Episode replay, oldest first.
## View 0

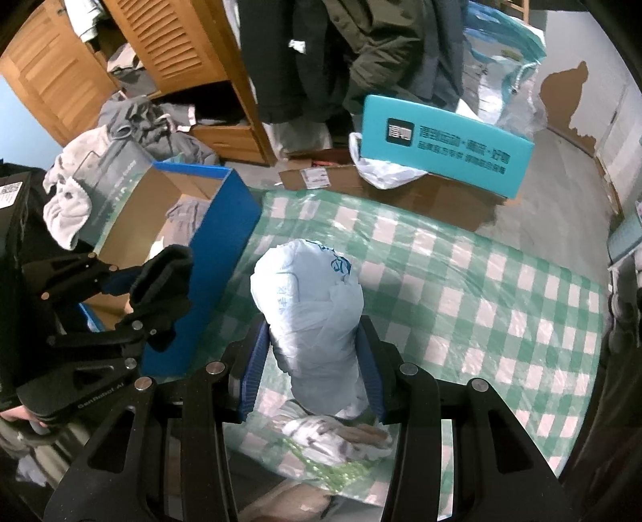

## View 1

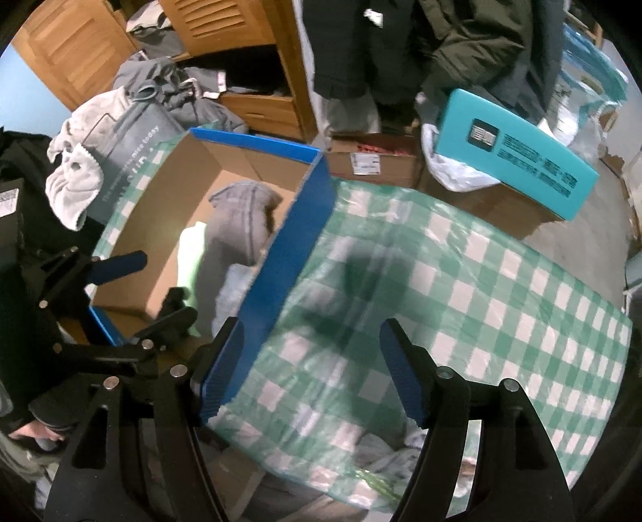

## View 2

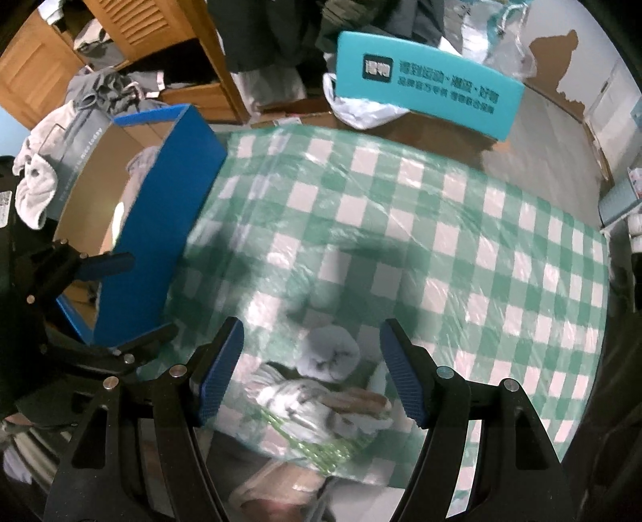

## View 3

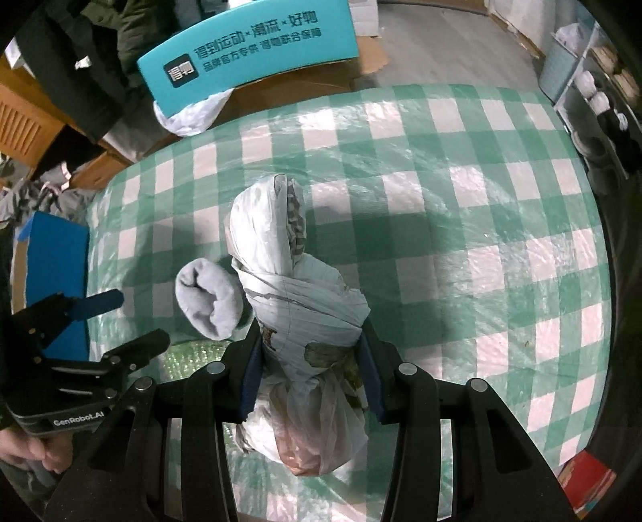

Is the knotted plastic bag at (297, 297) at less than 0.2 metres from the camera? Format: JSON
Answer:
{"answer": true}
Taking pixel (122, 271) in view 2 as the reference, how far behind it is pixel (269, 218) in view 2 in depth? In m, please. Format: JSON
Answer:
{"answer_m": 0.117}
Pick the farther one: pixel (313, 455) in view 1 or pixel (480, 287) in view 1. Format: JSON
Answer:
{"answer": "pixel (480, 287) in view 1"}
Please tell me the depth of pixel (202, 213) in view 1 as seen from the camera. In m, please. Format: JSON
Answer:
{"answer_m": 0.375}
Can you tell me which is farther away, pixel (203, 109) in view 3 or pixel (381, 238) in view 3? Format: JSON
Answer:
{"answer": "pixel (203, 109) in view 3"}
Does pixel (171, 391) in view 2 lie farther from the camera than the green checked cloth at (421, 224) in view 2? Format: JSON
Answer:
{"answer": false}
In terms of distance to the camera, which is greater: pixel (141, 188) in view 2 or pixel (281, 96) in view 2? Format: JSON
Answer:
{"answer": "pixel (281, 96) in view 2"}
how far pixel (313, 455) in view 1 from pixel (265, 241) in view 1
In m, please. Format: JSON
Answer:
{"answer_m": 0.270}
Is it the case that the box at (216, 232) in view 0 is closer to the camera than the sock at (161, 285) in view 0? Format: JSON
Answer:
{"answer": false}
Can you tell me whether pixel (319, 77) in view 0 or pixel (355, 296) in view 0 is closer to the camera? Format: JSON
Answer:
{"answer": "pixel (355, 296) in view 0"}
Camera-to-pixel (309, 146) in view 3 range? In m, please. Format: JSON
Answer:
{"answer_m": 0.200}
